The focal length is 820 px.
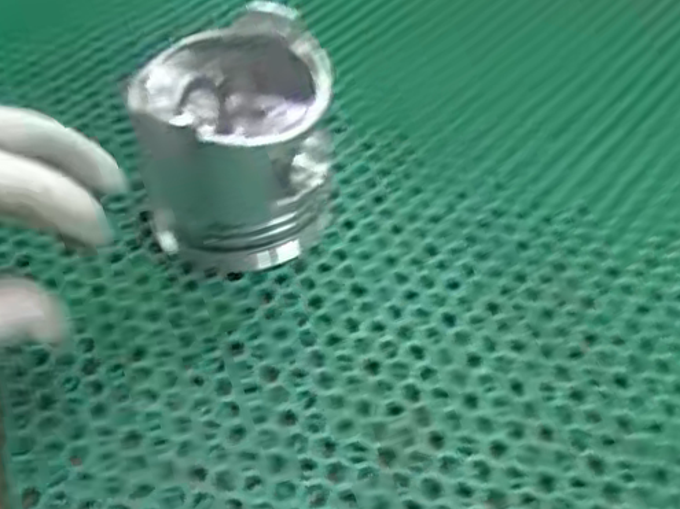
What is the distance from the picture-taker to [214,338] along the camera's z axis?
362 millimetres

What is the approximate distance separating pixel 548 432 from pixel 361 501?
0.264 ft

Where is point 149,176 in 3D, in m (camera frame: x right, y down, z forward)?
(-0.081, -0.033, 0.344)

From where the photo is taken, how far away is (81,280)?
1.263 feet

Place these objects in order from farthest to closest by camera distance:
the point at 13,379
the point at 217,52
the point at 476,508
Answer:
1. the point at 217,52
2. the point at 13,379
3. the point at 476,508

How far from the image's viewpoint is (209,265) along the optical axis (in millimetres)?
381

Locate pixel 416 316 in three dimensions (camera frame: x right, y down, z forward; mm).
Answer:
(34, 28, 371)

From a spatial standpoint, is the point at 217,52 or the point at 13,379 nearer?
the point at 13,379

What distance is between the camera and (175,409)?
33.8 cm

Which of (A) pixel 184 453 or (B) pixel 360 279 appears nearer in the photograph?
(A) pixel 184 453

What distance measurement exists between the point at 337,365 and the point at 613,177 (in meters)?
0.602

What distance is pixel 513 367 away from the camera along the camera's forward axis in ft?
1.160

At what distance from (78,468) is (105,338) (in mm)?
62

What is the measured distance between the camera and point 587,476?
320 millimetres

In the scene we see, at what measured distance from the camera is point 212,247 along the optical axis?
1.242ft

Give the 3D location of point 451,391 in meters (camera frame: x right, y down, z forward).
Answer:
(0.046, 0.057, 0.344)

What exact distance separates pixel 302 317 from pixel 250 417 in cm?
5.6

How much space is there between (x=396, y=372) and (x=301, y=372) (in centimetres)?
4.0

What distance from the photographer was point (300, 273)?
0.387m

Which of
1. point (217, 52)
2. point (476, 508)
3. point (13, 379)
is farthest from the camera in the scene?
point (217, 52)

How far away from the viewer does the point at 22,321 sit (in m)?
0.273

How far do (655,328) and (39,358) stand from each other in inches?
10.66

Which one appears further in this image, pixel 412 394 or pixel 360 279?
pixel 360 279
